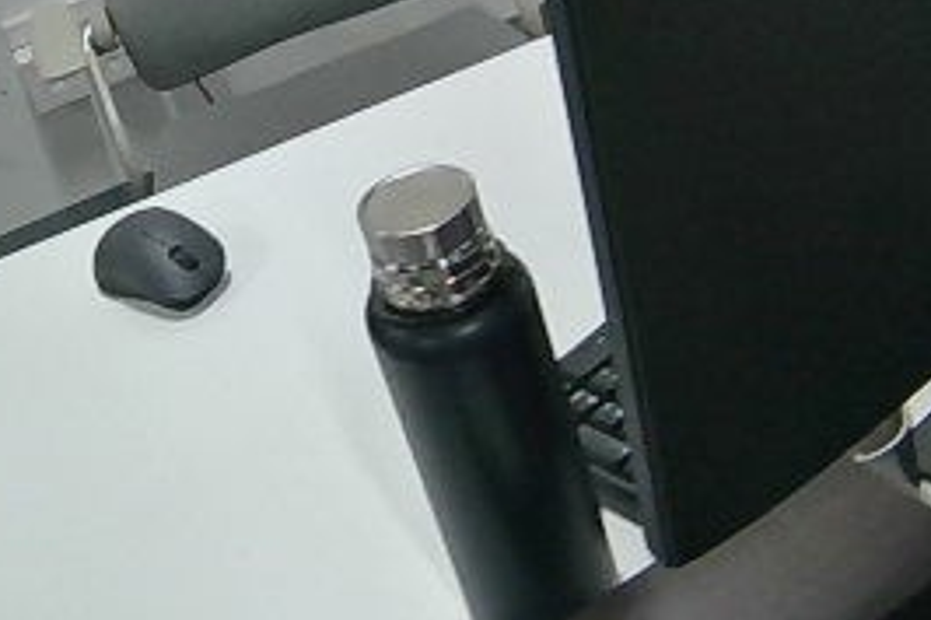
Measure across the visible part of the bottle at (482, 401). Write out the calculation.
Physical span ~ 6.3 cm
Edge pixels: (405, 428), (554, 378)
Span in the image = sqrt((554 - 405)**2 + (428 - 378)**2) = 157 px
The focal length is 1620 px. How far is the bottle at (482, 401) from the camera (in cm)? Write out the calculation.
Distance = focal length * physical span / span in the image = 1620 * 6.3 / 157 = 65.0 cm
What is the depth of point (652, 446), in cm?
51.8
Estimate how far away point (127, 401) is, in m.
0.961
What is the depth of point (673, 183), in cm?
47.1
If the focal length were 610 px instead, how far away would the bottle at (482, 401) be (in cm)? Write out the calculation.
Distance = focal length * physical span / span in the image = 610 * 6.3 / 157 = 24.5 cm
